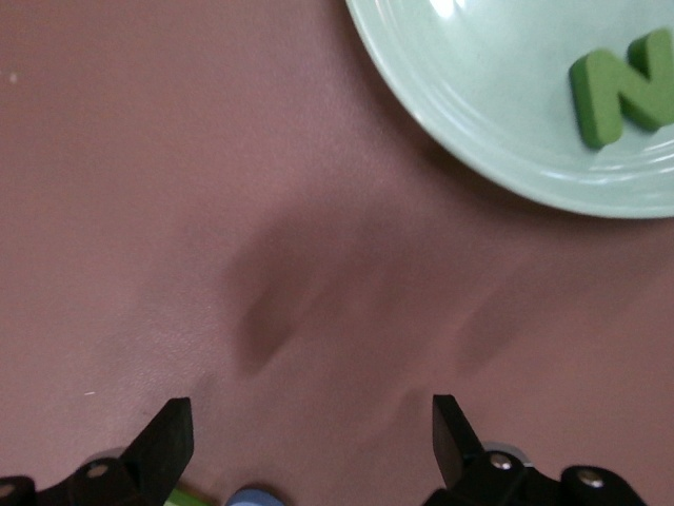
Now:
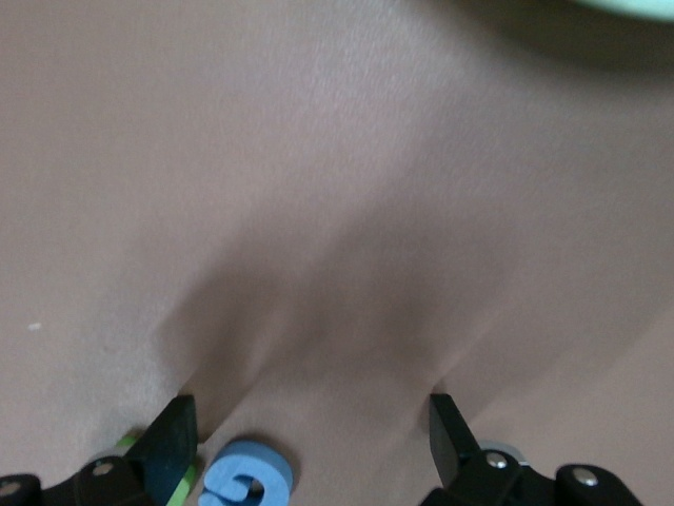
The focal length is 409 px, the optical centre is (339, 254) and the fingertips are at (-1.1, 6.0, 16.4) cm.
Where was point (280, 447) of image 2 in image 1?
[275, 493]
